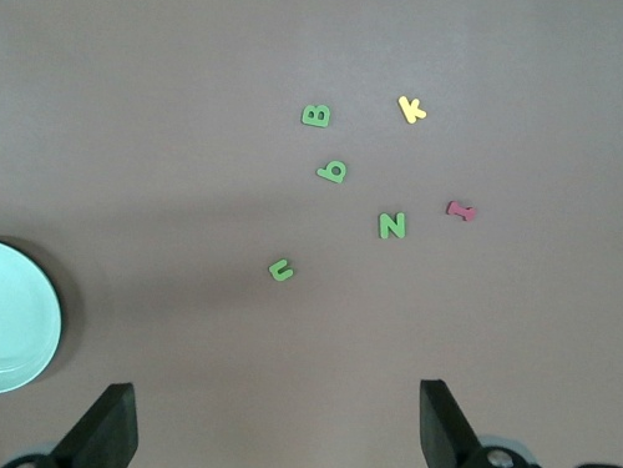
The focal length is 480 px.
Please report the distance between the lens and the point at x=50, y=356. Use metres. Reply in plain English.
Seen from the camera, the point at x=50, y=356 lies at a depth of 0.592 metres.

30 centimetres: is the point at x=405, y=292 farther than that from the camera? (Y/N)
Y

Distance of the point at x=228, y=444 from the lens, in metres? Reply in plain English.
Measured from the camera, the point at x=228, y=444 is 0.653 metres away.

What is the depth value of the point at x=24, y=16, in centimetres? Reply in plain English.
The depth of the point at x=24, y=16 is 54.0 centimetres.

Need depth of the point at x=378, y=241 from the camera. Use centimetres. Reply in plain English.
The depth of the point at x=378, y=241 is 59.9 centimetres.

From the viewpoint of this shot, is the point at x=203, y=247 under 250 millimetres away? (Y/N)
N

